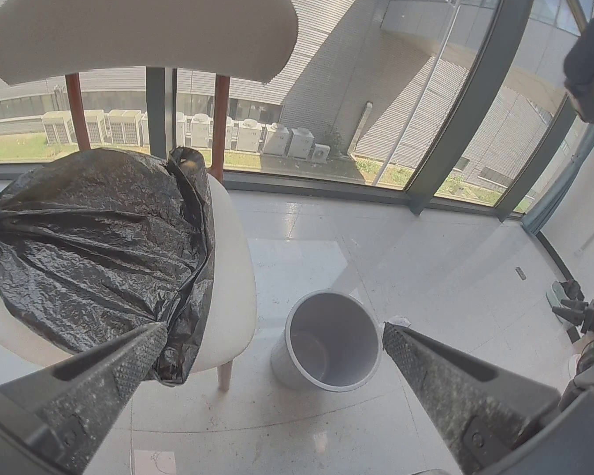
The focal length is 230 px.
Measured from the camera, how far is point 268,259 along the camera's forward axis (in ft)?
2.761

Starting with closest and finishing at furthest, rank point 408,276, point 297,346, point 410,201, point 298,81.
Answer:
point 297,346
point 298,81
point 408,276
point 410,201

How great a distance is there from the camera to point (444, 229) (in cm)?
140.7

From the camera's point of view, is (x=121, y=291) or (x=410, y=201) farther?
(x=410, y=201)

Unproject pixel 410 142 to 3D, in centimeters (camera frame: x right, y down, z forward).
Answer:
(64.5, -51.4, 116.0)

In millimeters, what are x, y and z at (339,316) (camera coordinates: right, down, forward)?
(106, 193, 552)

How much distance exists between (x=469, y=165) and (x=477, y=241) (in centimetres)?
55.1

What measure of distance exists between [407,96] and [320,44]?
0.512 meters

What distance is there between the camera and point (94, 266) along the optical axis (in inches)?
7.15

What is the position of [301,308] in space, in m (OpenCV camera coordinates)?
(0.011, 0.162, 0.518)

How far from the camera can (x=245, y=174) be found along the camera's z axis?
104.1 cm

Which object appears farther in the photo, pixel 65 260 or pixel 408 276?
pixel 408 276

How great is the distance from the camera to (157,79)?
20.52 inches

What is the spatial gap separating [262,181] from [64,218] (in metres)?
0.908

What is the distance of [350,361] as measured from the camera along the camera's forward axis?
1.657ft

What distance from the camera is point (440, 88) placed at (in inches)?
37.04

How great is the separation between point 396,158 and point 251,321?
4.206 ft

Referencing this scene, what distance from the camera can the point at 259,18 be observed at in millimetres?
198

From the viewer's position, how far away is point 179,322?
7.05 inches

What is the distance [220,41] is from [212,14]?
0.119ft

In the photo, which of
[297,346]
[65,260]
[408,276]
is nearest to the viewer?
[65,260]

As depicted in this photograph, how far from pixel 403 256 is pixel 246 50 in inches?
42.96

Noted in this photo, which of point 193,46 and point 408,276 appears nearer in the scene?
point 193,46
